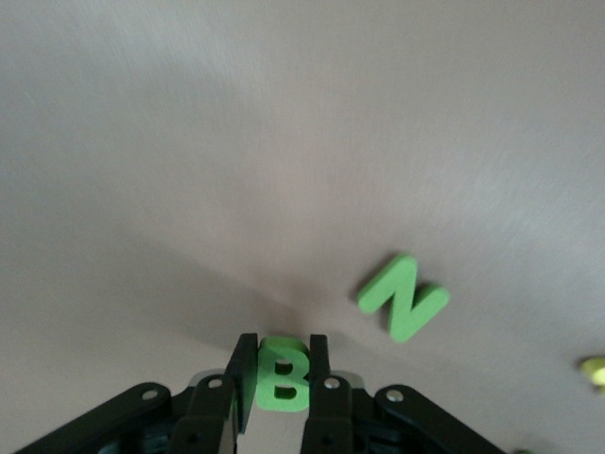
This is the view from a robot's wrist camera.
How far away from the viewer does point (548,128) sit? Roughly is fine. Answer: I'd estimate 15 centimeters.
Work out how far point (221,148) is from point (571,79). Roughly is fine. Answer: My estimate is 15 centimeters.
Give the depth of point (221,148) relative to the camera. Roughly is fine. Answer: Roughly 16 centimeters from the viewpoint.
Depth estimate for point (571,79), please. Roughly is fine. Answer: Around 15 centimeters.
Checking: how far is point (470,82) from my camera right now? Roughly is fine. Answer: About 15 centimeters from the camera.
Could you tell me how far apart point (548,128) and point (72,143) really are? Roughly is fine. Answer: Best guess: 20 centimeters.
